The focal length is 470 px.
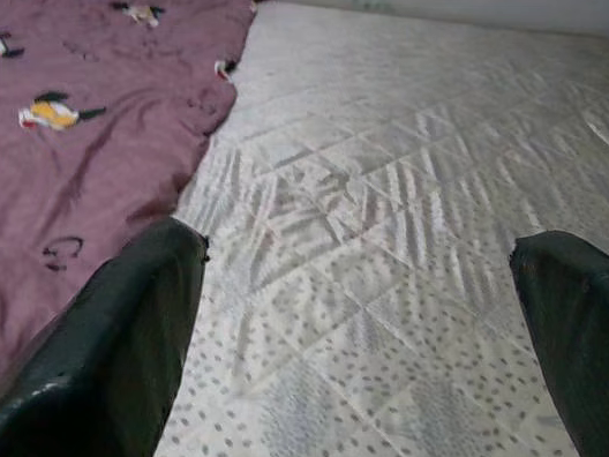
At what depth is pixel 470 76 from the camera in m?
1.089

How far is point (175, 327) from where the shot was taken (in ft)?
0.275

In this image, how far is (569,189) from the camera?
777 millimetres

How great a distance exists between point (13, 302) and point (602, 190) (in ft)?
2.824

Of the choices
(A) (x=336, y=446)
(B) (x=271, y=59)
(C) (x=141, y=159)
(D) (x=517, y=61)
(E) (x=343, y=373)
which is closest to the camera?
(A) (x=336, y=446)

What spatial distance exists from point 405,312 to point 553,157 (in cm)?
50.5

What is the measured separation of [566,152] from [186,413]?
31.58 inches

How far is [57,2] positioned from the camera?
1.110 m

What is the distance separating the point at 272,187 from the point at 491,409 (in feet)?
1.380

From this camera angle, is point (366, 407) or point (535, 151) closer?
point (366, 407)

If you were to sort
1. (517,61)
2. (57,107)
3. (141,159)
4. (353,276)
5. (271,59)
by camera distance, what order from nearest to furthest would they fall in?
1. (353,276)
2. (141,159)
3. (57,107)
4. (271,59)
5. (517,61)

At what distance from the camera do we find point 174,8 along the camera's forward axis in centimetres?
116.0

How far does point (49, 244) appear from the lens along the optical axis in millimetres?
568

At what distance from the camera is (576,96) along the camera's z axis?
1.060 meters

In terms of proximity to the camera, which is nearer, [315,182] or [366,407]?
[366,407]

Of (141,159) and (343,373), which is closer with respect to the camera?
(343,373)

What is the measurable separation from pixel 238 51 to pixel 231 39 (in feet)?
0.151

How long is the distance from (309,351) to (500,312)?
24.2cm

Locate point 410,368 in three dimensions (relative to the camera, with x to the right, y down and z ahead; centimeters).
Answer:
(11.3, 14.9, 49.9)

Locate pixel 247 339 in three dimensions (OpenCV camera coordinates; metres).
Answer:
(-0.061, 0.120, 0.515)

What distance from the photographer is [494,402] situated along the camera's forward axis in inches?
18.79

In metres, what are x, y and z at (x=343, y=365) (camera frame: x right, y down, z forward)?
(0.041, 0.144, 0.498)

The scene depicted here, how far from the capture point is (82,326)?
0.063m
